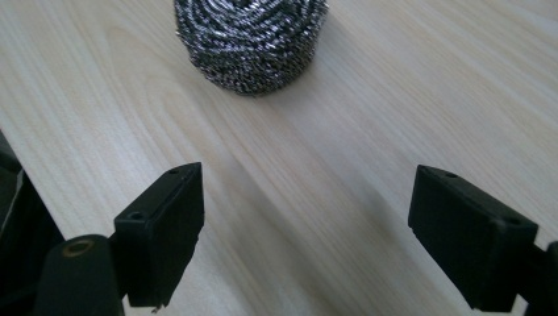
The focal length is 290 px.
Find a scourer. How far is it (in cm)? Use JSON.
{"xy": [250, 40], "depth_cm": 10.0}
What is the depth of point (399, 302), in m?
0.110
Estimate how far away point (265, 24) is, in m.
0.100
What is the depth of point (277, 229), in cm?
11.9
